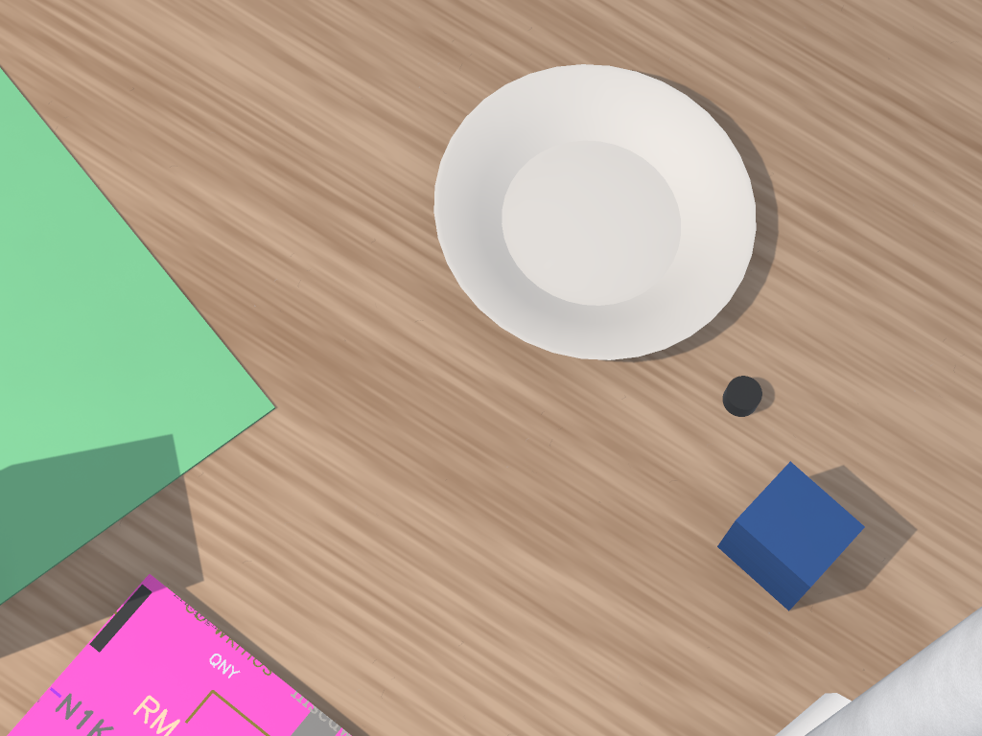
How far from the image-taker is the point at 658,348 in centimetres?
107.9

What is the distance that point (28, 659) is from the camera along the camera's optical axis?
1.016m

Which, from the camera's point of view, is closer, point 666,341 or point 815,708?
point 815,708

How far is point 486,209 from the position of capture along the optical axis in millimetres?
1113

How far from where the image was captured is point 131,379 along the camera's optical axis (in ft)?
3.505

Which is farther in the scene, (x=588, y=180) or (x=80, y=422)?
(x=588, y=180)

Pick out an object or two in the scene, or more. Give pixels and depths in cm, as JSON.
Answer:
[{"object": "cap", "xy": [742, 396], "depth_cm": 108.3}, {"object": "plate", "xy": [595, 212], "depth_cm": 112.2}]

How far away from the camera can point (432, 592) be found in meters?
1.045

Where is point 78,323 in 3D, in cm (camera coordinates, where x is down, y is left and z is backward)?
(-2.3, 21.5, -107.7)

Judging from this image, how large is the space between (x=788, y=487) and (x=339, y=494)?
0.227 metres

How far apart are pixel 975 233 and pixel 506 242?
0.260 meters

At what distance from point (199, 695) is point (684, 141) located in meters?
0.396

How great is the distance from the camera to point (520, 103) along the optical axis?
3.697 feet

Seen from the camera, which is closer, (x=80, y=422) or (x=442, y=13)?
(x=80, y=422)

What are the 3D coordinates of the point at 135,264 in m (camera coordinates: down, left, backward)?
(-0.054, 0.187, -1.091)

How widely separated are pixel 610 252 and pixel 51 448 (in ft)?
1.023

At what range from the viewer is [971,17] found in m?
1.190

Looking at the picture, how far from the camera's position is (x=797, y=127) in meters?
1.155
